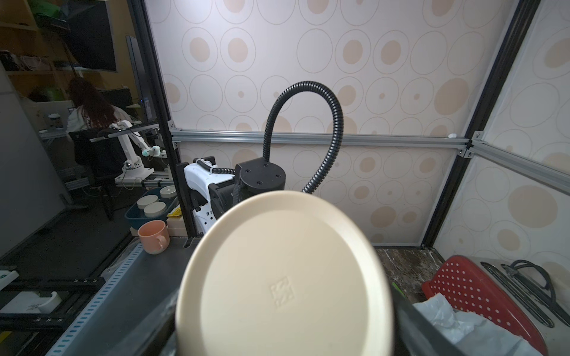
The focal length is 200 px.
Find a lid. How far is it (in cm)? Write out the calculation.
Location: (286, 289)
Opposite edges: (184, 273), (384, 273)
Span in pixels = 384 - 184 = 200 px
Actual span ≈ 7.4 cm
Distance = focal length × actual span / span in pixels = 200 × 7.4 / 200 = 7.4 cm
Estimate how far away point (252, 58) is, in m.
0.586
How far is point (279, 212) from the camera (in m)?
0.090
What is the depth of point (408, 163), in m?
0.738
